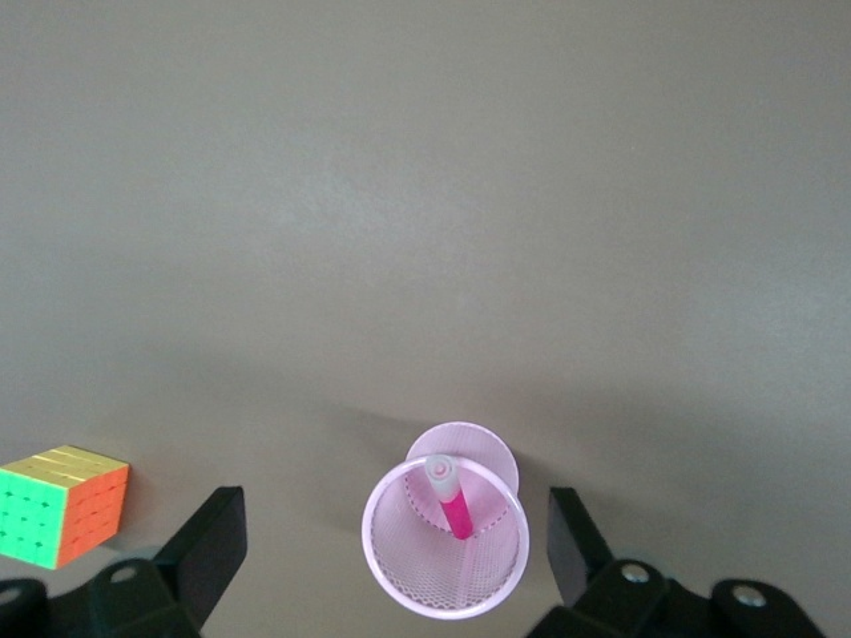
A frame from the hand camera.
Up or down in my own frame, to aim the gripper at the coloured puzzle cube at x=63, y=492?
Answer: down
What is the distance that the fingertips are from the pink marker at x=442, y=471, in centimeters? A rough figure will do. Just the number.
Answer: 10
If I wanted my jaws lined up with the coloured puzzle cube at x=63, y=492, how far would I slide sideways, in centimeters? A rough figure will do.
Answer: left by 24
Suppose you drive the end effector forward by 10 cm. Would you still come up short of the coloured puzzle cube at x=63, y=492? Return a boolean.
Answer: True
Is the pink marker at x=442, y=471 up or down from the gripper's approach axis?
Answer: down
